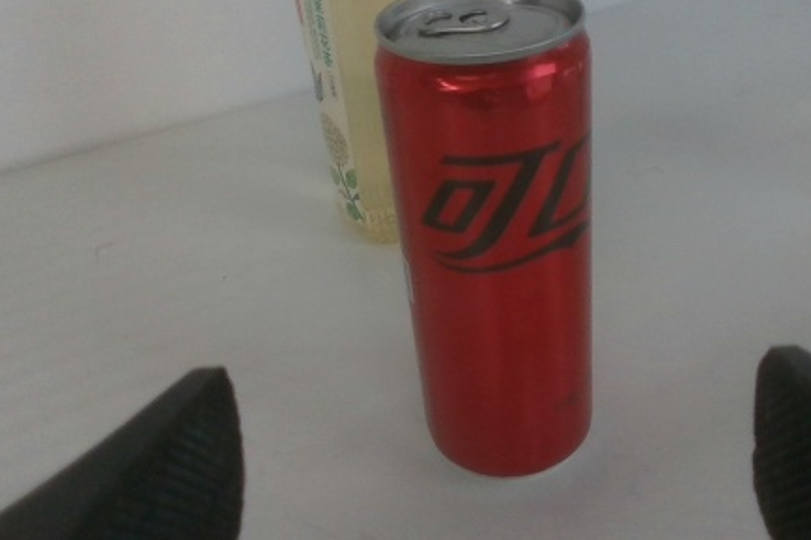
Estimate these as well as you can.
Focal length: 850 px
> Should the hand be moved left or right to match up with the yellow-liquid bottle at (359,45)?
Left.
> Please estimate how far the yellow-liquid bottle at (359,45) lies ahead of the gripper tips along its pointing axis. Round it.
0.24m.
